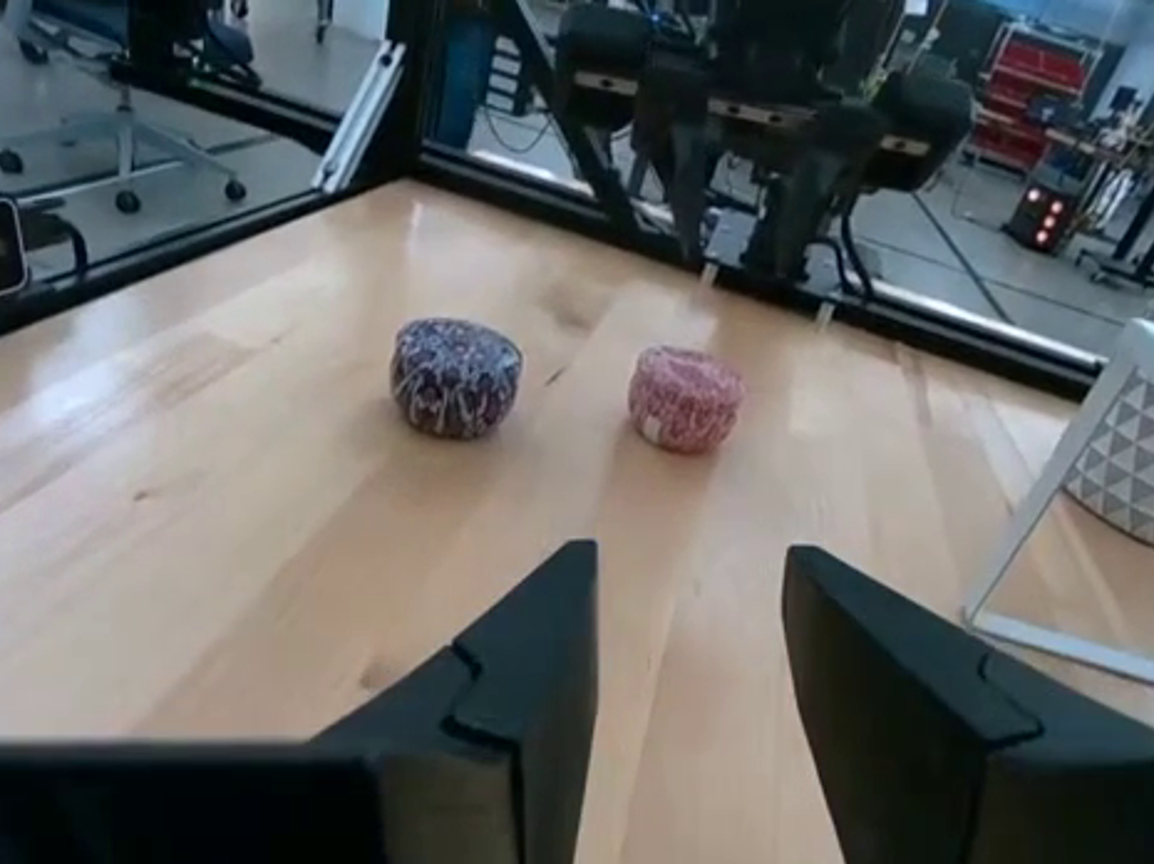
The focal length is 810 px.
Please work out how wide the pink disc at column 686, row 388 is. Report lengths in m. 0.057 metres
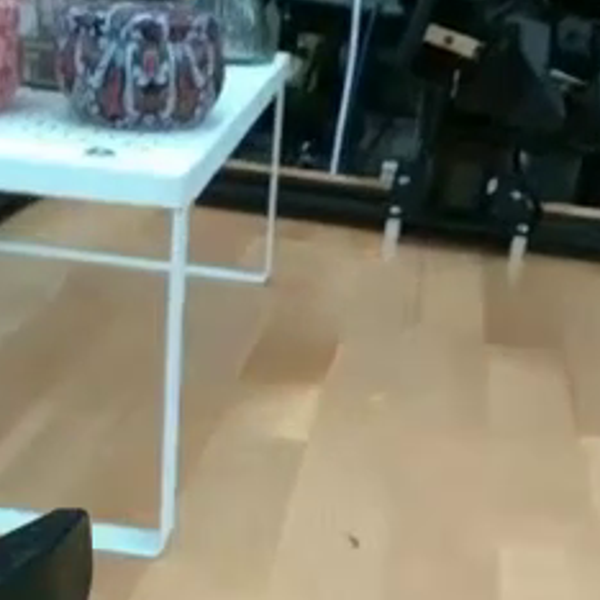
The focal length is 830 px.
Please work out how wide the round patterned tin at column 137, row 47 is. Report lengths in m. 0.042 metres
